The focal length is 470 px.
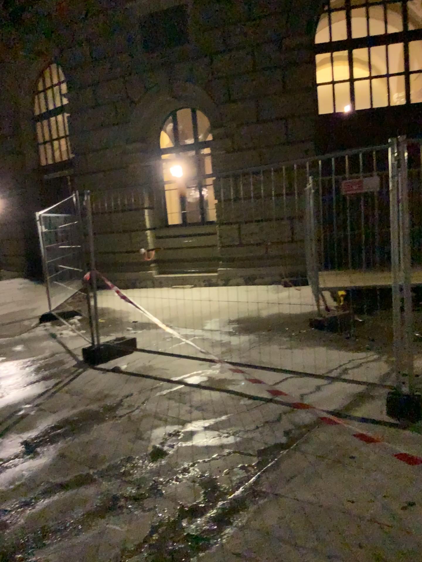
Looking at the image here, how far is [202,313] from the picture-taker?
453 cm

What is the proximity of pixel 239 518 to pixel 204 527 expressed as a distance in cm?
18

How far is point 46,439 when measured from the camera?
338 centimetres

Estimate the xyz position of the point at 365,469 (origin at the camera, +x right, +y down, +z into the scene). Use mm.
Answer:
(873, 1101, 2641)

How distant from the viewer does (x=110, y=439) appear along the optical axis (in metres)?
3.31

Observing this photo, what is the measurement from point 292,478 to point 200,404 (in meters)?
1.32

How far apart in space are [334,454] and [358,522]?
623 millimetres

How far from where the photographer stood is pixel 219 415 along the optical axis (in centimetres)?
359

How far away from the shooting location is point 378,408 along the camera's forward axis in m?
3.27

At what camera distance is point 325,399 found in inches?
143

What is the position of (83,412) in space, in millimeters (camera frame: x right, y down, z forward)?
(-1035, 1129, 3830)

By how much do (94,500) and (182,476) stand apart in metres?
0.51

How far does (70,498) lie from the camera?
2609mm

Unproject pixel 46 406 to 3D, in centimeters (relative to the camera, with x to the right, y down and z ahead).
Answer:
(-141, 113, 403)

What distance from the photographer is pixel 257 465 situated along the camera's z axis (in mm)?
2807

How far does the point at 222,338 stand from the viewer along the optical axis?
4.42 m
